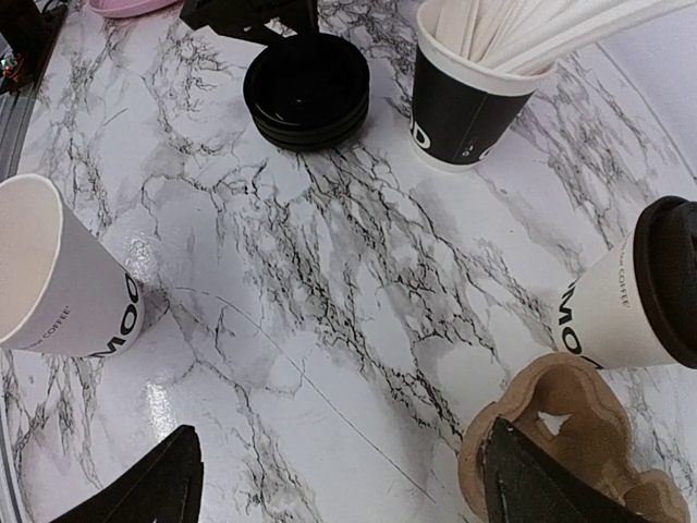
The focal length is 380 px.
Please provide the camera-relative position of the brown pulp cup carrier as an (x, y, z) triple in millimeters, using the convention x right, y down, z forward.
(128, 74, 184)
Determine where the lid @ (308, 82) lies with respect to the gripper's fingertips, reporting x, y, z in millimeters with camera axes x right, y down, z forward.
(-24, -183, 165)
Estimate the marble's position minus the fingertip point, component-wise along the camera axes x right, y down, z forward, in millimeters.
(7, -29, 142)
